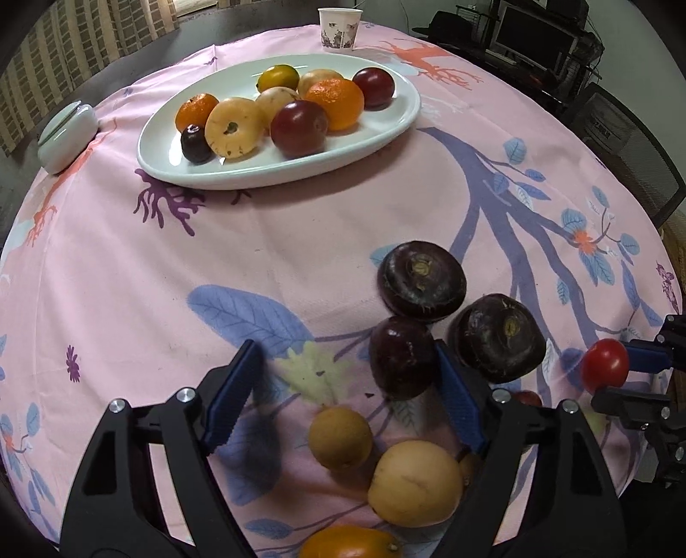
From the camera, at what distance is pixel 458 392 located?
7.9cm

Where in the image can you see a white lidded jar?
[66, 133]

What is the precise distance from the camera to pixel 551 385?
0.344ft

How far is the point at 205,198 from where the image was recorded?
15.7 centimetres

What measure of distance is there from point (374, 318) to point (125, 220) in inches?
7.99

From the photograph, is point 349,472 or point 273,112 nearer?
point 349,472

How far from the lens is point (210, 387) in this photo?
77mm

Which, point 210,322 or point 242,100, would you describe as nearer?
point 210,322

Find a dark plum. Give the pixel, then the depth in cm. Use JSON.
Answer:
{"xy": [401, 360], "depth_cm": 9.4}

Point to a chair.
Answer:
[630,150]

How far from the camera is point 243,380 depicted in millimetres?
93

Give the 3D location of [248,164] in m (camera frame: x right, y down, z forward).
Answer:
(-0.068, -0.078, 0.170)

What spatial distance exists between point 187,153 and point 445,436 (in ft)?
0.79

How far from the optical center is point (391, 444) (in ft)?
0.32

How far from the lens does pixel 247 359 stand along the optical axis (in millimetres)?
99

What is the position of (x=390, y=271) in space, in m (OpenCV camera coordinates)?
(0.022, 0.000, 0.120)

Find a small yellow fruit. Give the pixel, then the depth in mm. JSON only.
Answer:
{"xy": [340, 437], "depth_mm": 82}

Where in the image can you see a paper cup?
[339, 27]

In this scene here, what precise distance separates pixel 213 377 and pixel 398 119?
216 mm

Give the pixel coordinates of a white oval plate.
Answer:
[386,128]

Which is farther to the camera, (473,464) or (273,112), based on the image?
(273,112)

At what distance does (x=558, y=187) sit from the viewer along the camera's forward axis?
7.02 inches

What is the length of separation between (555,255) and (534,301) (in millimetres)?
50
